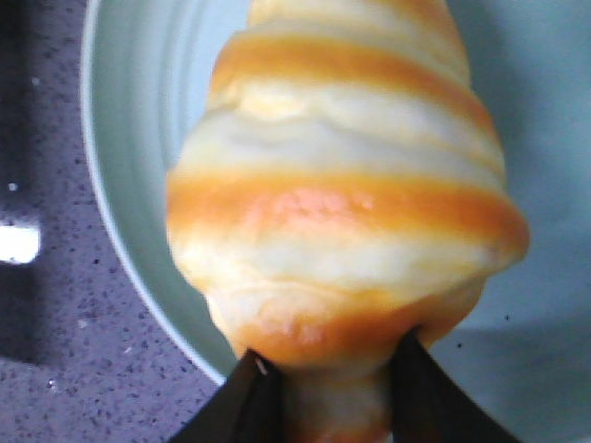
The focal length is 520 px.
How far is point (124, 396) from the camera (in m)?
0.211
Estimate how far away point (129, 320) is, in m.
0.206
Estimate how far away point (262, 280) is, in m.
0.096
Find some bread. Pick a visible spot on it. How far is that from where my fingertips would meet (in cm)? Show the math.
Where the fingertips would meet: pixel (337, 383), depth ≈ 11.7 cm
Bread: pixel (342, 215), depth ≈ 9.3 cm
Ahead = object depth - fingertip depth = 9.3 - 11.7 = -2.4 cm
Right of the fingertips ≈ 0.0 cm
Down from the fingertips ≈ -3.6 cm
Straight-line distance = √(ahead² + right² + down²) = √((-2.4)² + 0.0² + (-3.6)²) = 4.3 cm
